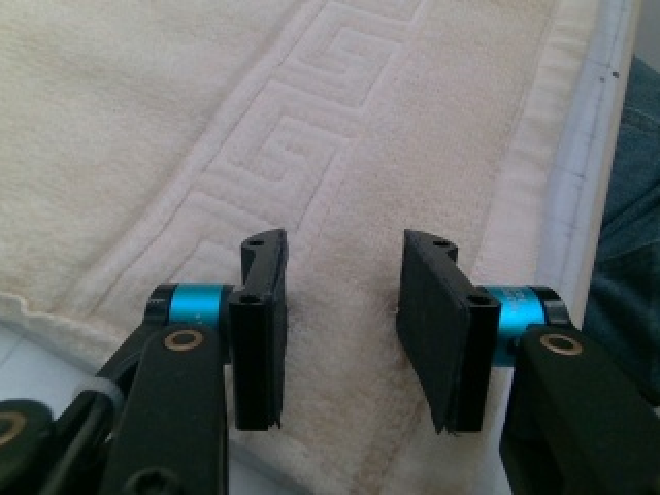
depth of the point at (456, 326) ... 3 inches
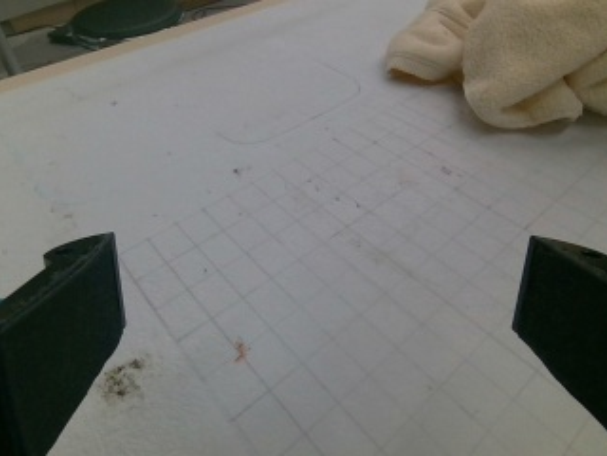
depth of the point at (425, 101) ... 14 inches
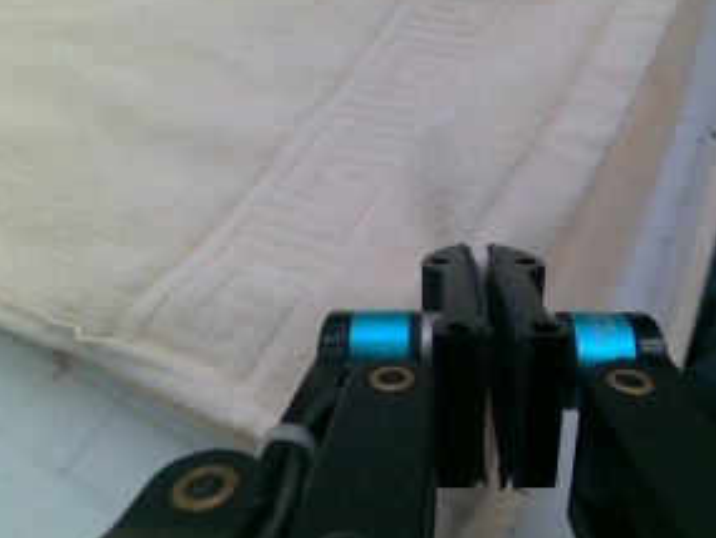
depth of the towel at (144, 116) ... 9 inches
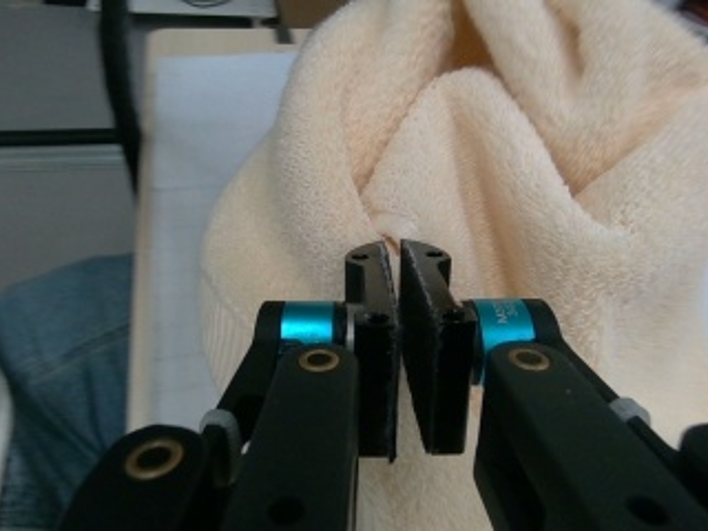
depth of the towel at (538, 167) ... 5 inches
